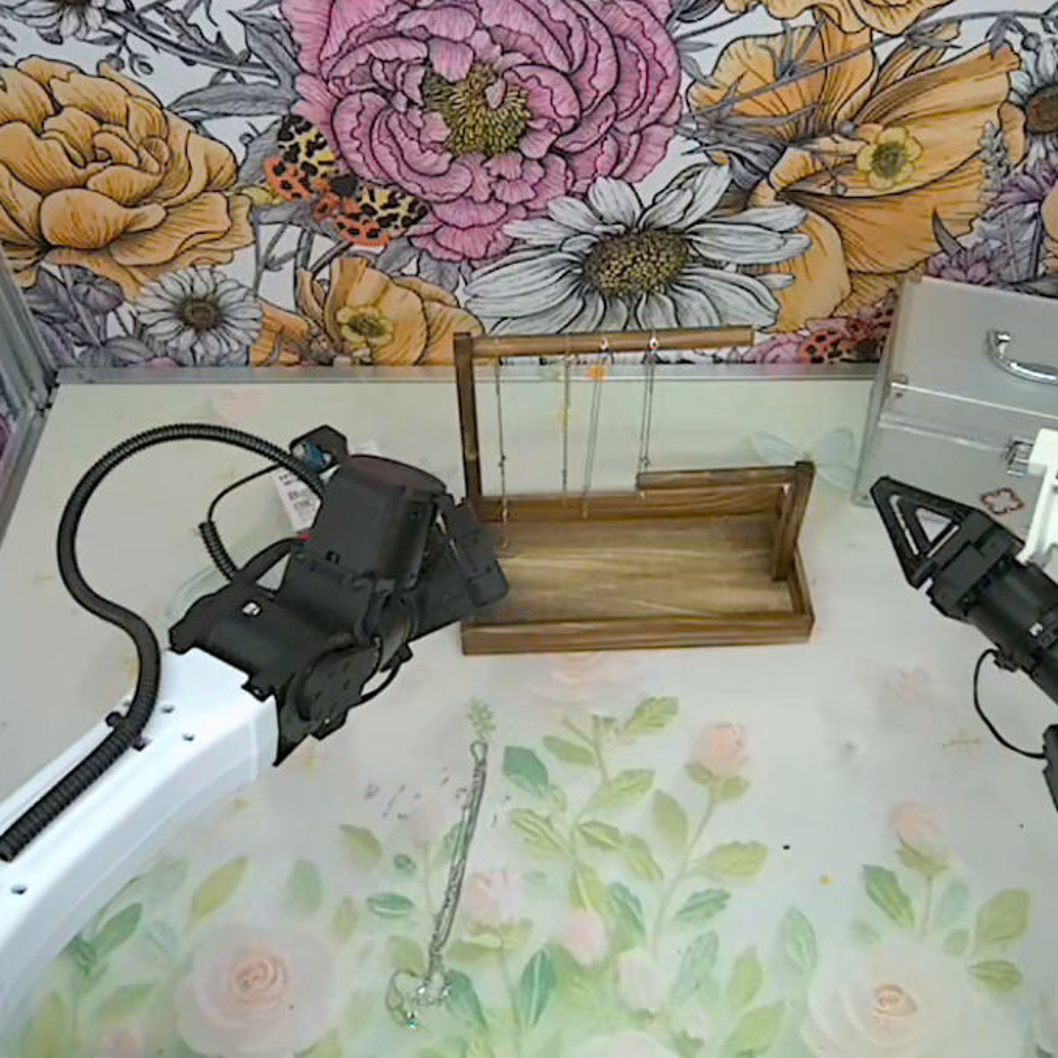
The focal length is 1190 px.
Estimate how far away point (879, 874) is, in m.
0.905
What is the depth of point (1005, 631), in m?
0.762
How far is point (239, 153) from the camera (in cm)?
107.4
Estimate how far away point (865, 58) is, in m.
1.008
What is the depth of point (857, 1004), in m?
0.841
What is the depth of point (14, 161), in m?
1.086
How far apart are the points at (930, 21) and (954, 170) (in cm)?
15.4
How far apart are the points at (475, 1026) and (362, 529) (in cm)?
41.7
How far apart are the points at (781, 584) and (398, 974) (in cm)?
46.2
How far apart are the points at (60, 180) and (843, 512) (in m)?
0.795
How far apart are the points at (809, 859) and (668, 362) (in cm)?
56.5
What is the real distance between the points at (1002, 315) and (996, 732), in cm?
44.2
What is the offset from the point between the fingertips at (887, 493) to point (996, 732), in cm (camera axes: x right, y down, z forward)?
5.4, 15.6, -6.5
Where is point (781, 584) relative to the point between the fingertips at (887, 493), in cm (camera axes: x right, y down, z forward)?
-3.3, 8.4, 22.0
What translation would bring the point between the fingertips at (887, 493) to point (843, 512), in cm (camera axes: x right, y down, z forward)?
3.9, 2.1, 28.8
